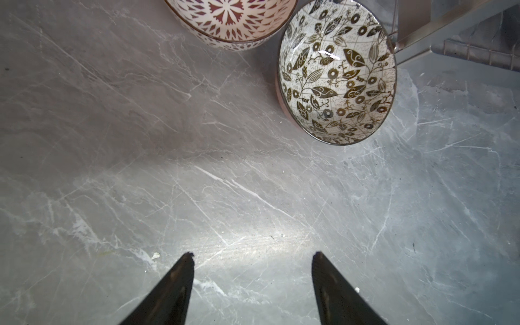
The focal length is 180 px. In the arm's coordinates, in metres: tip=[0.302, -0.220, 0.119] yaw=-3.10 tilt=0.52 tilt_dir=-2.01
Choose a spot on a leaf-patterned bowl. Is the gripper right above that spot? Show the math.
Leaf-patterned bowl: pixel (336, 75)
Spot straight below the gripper: (230, 209)
Gap right in the picture ≈ 0.119 m
Gap up in the picture ≈ 0.137 m
Picture right, in the arm's axes = (cos(yaw), sin(yaw)) = (cos(-3.10), sin(-3.10)) = (-0.999, -0.042)
Picture up, in the arm's axes = (-sin(yaw), cos(yaw)) = (0.042, -0.999)
Move = gap right × picture right + gap up × picture up = 0.119 × (-0.999, -0.042) + 0.137 × (0.042, -0.999) = (-0.113, -0.142) m
New position = tip + move = (0.302, -0.220) + (-0.113, -0.142) = (0.189, -0.362) m
Distance to move = √((-0.113)² + (-0.142)²) = 0.181 m
Lined up (within 0.02 m)? 0.181 ≥ 0.02, so no
